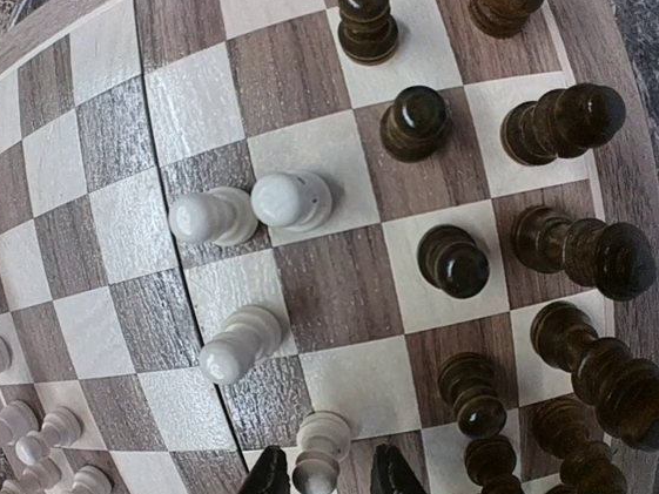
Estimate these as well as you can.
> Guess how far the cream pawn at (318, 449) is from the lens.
9.7 centimeters
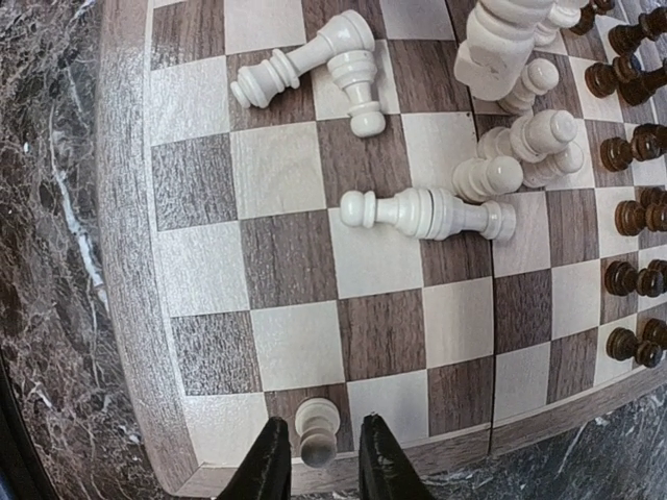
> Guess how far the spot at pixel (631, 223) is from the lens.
11.4 centimeters
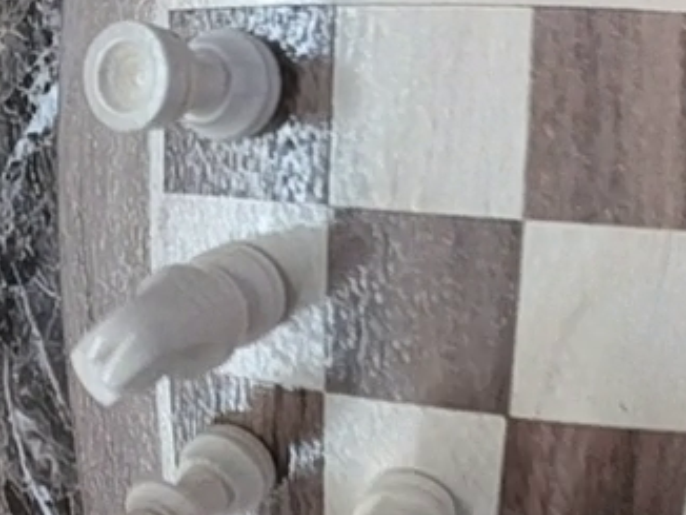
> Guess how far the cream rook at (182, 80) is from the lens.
8.4 centimeters
